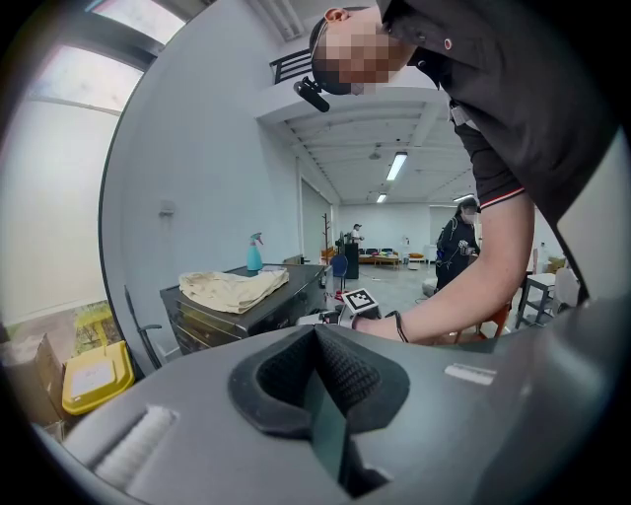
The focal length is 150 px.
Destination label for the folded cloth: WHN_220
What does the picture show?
A fisheye view of a white-walled room where a person in a dark short-sleeved shirt leans over near a dark cabinet holding a cloth and a spray bottle, with other people in the background.
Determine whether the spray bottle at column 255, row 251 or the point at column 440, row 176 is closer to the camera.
The spray bottle at column 255, row 251
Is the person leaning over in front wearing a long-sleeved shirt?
No, short sleeves.
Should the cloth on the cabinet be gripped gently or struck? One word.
Gently
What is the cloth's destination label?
The cloth's destination label is WHN_220.
